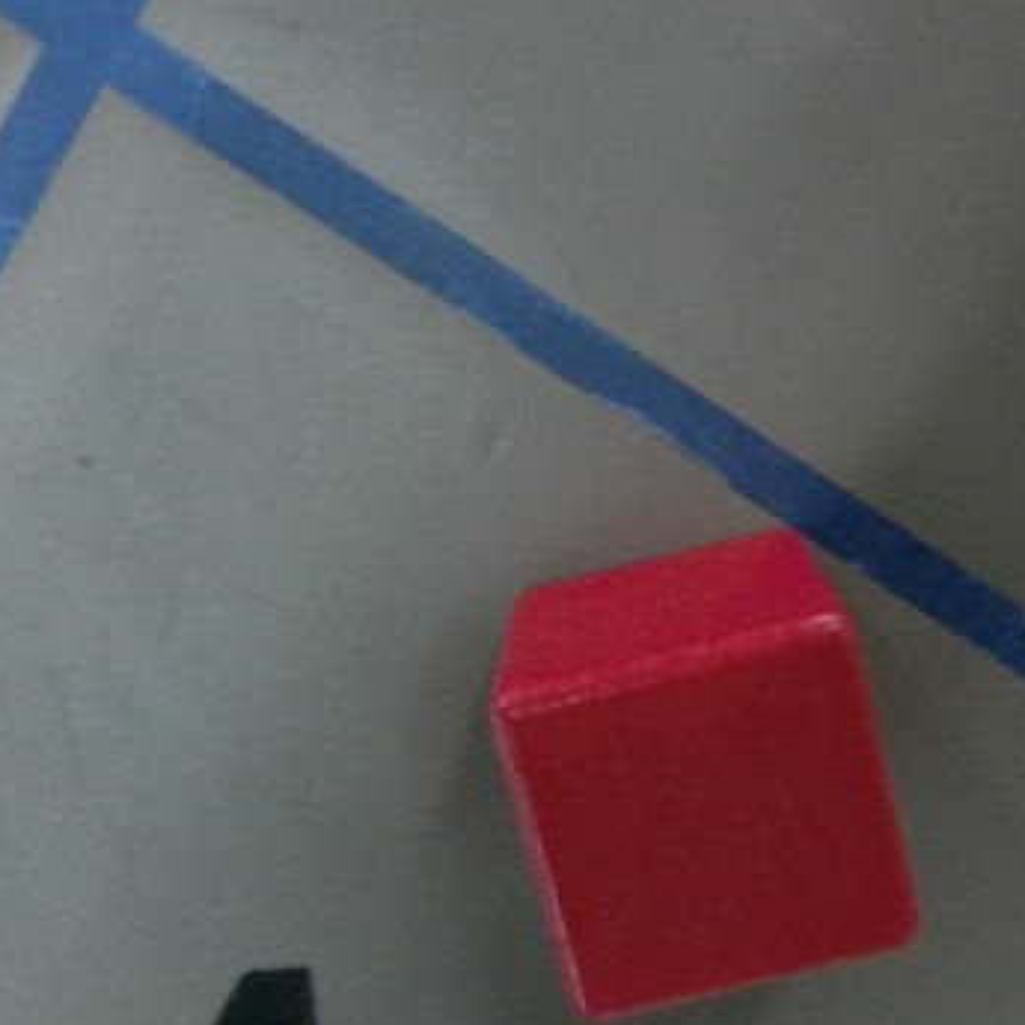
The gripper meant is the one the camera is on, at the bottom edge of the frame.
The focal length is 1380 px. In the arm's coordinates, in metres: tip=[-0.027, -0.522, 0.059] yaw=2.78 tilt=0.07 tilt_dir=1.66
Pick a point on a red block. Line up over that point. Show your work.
Red block: pixel (699, 773)
Spot straight below the gripper: (704, 893)
Offset right in the picture ≈ 0.000 m
Offset up in the picture ≈ 0.017 m
Picture right, in the arm's axes = (cos(yaw), sin(yaw)) = (cos(2.78), sin(2.78)) = (-0.935, 0.354)
Picture up, in the arm's axes = (-sin(yaw), cos(yaw)) = (-0.354, -0.935)
Move = offset right × picture right + offset up × picture up = 0.000 × (-0.935, 0.354) + 0.017 × (-0.354, -0.935) = (-0.006, -0.016) m
New position = tip + move = (-0.027, -0.522) + (-0.006, -0.016) = (-0.033, -0.538) m
Length of the move = √((-0.006)² + (-0.016)²) = 0.017 m
Lined up before the move (within 0.02 m)? 0.017 < 0.02, so yes
